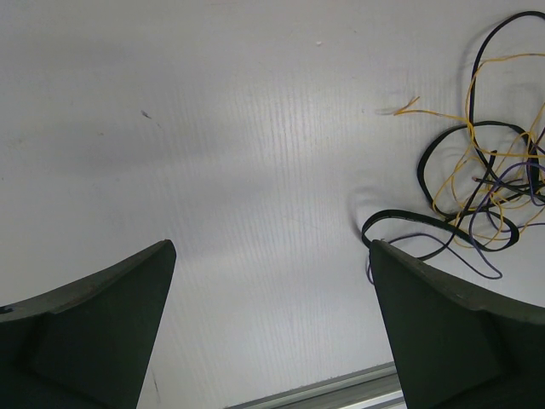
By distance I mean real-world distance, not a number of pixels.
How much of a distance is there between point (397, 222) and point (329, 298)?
0.305 feet

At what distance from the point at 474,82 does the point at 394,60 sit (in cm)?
7.6

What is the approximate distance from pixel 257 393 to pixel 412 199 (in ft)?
0.774

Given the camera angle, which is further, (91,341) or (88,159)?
(88,159)

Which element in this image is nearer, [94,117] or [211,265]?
[94,117]

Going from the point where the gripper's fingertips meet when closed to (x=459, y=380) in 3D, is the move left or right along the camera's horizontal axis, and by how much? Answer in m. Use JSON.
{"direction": "right", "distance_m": 0.048}

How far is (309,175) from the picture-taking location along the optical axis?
275 millimetres

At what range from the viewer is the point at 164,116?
0.794 feet

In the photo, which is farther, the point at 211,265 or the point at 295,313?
the point at 295,313

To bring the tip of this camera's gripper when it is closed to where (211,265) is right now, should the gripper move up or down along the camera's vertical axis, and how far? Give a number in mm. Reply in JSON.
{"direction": "down", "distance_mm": 27}

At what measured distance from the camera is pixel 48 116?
0.751ft

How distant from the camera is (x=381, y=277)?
0.135m

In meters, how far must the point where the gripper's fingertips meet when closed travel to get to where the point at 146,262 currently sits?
0.049

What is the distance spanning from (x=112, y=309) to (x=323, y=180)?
0.691 feet

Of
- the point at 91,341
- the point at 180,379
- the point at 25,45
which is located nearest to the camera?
the point at 91,341

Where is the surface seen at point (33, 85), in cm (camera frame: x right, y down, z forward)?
(-15.0, -8.4, 22.2)

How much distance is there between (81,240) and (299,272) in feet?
0.580

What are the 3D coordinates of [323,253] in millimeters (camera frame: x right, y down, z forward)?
(53, 36, 297)

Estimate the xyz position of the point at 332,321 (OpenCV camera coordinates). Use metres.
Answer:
(0.066, 0.104, 0.320)

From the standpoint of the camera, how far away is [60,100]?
0.227m

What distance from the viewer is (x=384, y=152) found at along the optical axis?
28.1cm

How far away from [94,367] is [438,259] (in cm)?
31.7

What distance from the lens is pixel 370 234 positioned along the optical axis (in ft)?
0.984

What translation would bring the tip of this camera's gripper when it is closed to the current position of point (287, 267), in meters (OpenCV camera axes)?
(0.022, 0.031, 0.145)

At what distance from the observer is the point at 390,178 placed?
0.947ft

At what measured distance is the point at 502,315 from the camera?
0.066 m

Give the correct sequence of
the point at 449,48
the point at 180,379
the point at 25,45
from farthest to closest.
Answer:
1. the point at 180,379
2. the point at 449,48
3. the point at 25,45
